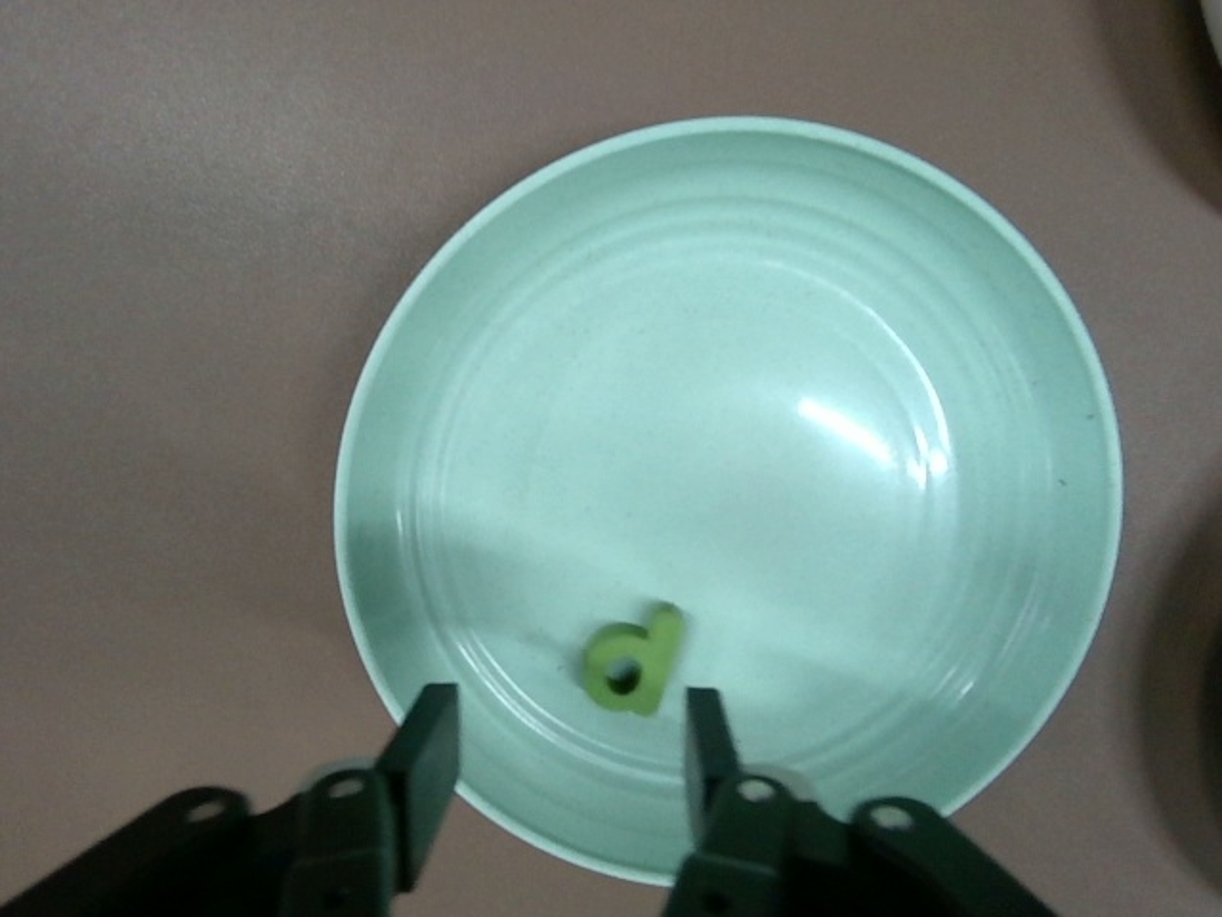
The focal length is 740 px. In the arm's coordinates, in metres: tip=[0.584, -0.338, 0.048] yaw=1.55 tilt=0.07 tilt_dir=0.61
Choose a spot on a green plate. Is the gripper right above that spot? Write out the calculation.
Green plate: pixel (766, 384)
Going straight down, the gripper lands at: (574, 659)
Offset right in the image ≈ 0.054 m
Offset up in the image ≈ 0.077 m
Image right, in the arm's axes = (cos(yaw), sin(yaw)) = (cos(1.55), sin(1.55)) = (0.021, 1.000)
Image up, in the arm's axes = (-sin(yaw), cos(yaw)) = (-1.000, 0.021)
Move = offset right · image right + offset up · image up = 0.054 · (0.021, 1.000) + 0.077 · (-1.000, 0.021) = (-0.076, 0.056) m
Goal = tip + move = (0.584, -0.338) + (-0.076, 0.056) = (0.508, -0.282) m
Distance to move = √((-0.076)² + 0.056²) = 0.094 m
Lined up (within 0.02 m)? 0.094 ≥ 0.02, so no
